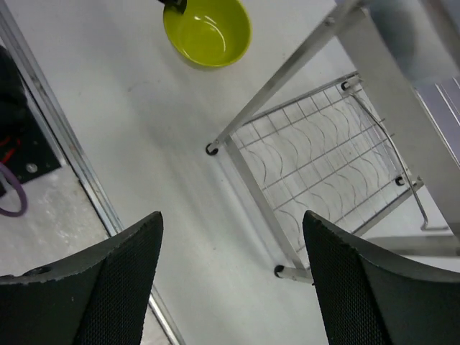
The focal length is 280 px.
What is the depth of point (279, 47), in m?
0.634
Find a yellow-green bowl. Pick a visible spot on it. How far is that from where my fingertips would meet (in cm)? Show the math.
Where the fingertips would meet: at (233, 211), depth: about 14.9 cm
Yellow-green bowl: at (211, 34), depth: about 42.4 cm
Ahead = object depth - fingertip depth = 42.4 - 14.9 = 27.5 cm
Right of the fingertips: about -3.5 cm
Down from the fingertips: about -23.3 cm
Distance = sqrt(ahead^2 + right^2 + down^2) = sqrt(27.5^2 + (-3.5)^2 + (-23.3)^2) = 36.2 cm
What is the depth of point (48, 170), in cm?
42.5
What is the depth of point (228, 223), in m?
0.511
